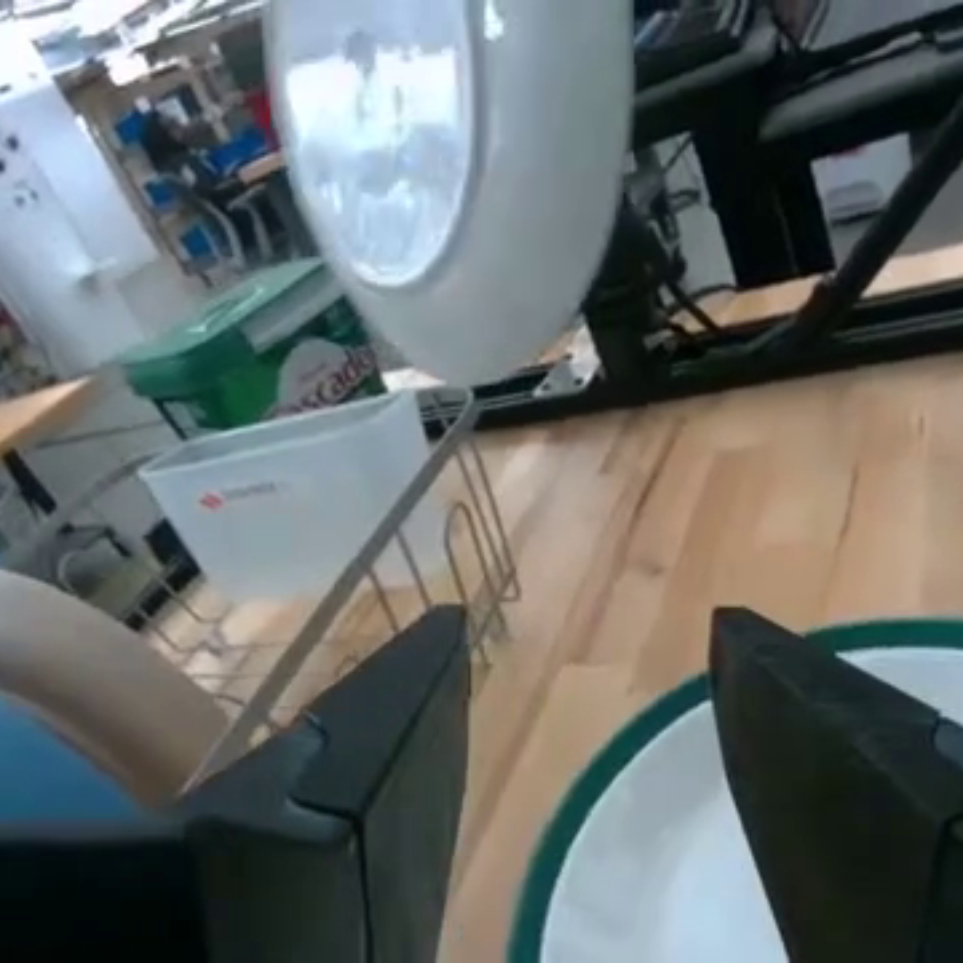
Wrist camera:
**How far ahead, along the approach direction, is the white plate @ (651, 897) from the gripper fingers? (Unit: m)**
0.145 metres.

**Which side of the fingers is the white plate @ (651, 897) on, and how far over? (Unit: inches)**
1.5 inches right.

